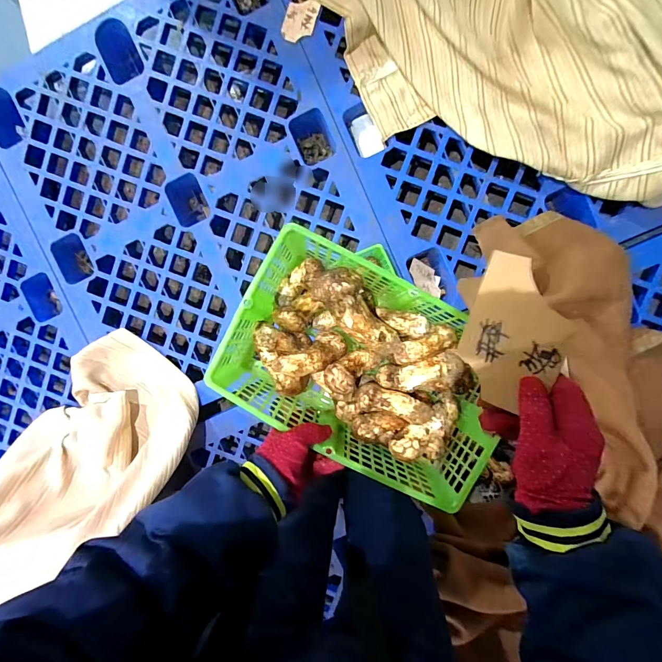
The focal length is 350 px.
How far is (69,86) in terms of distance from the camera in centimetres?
101.8

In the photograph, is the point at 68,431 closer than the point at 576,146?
No

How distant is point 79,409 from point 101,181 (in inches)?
27.14

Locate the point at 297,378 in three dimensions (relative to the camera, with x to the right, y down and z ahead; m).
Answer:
(-0.043, 0.061, 0.455)

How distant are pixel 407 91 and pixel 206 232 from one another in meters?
0.674

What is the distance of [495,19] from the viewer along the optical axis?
2.720 feet

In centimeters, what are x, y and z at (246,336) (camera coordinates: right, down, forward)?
(-11.1, 0.8, 46.1)

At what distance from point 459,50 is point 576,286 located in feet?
2.155

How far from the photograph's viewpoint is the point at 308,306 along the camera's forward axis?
1.506ft

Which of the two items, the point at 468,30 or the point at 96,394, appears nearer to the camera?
the point at 468,30

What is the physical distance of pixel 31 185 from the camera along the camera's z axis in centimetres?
105.6

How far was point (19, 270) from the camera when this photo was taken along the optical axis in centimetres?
113.3

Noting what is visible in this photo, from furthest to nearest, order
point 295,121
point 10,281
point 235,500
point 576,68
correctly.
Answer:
1. point 10,281
2. point 295,121
3. point 576,68
4. point 235,500

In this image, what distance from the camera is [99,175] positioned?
1.053m

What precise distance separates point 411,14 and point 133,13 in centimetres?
75.4

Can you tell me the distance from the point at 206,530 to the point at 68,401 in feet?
3.722

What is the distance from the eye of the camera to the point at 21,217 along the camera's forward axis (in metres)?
1.080

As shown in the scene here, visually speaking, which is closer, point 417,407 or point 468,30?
point 417,407

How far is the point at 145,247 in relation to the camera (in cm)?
105.6

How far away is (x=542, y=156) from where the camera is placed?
0.861 meters

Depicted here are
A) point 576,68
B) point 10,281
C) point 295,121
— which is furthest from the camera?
point 10,281

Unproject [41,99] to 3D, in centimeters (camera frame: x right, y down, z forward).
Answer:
(-85.5, -68.3, 102.9)

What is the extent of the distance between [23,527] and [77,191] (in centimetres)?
96.3
